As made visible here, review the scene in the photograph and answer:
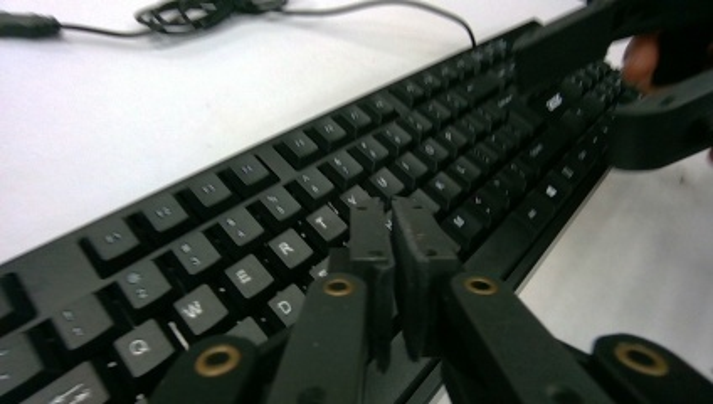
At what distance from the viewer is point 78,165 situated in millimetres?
169

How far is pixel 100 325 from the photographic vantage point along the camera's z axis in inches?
4.40

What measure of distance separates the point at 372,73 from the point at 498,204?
0.455 feet

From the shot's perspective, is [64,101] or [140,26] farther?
[140,26]

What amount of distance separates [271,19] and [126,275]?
0.229 meters

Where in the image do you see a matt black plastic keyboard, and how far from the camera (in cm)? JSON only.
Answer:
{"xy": [337, 194], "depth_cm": 16.5}

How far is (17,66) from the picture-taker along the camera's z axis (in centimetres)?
19.9

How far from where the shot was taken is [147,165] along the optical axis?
6.96 inches

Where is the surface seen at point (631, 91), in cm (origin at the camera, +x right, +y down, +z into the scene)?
(21.9, -8.8, 28.9)

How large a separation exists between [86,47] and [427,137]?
0.696 ft

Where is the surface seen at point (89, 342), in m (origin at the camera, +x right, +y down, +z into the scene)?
(-0.080, 0.042, 0.109)

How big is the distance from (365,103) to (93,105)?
5.75 inches

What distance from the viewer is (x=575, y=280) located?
18.6 cm

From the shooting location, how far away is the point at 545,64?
152 mm

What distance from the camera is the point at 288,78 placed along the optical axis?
24.1 cm

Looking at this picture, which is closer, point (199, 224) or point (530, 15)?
point (199, 224)

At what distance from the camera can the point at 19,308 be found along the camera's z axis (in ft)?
0.366

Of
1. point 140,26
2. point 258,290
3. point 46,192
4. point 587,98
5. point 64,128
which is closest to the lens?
point 258,290
